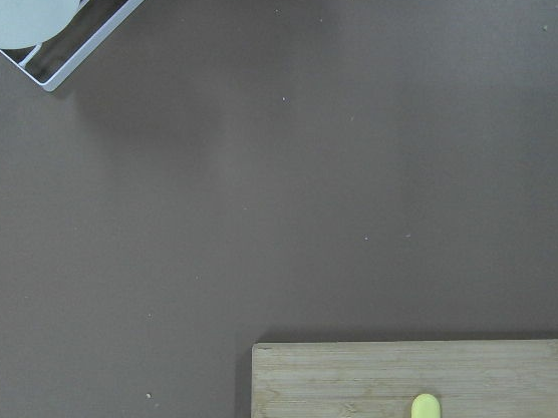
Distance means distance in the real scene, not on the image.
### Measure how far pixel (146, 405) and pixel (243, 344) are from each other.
Approx. 9 cm

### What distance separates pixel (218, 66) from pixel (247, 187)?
Approx. 11 cm

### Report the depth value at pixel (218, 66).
Approx. 39 cm

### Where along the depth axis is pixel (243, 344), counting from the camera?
Approx. 37 cm

